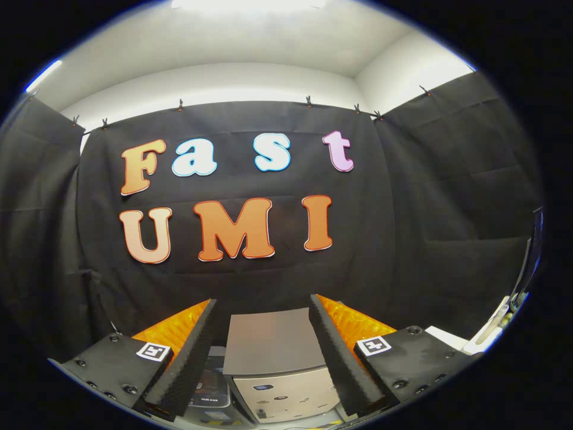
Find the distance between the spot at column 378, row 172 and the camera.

Approx. 114.7 cm.

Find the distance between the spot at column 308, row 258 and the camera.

Approx. 100.8 cm.

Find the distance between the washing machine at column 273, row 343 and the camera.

Approx. 41.0 cm.

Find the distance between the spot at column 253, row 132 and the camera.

Approx. 102.0 cm.

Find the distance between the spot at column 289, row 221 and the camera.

Approx. 99.6 cm.

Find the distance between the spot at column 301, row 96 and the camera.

Approx. 118.9 cm.

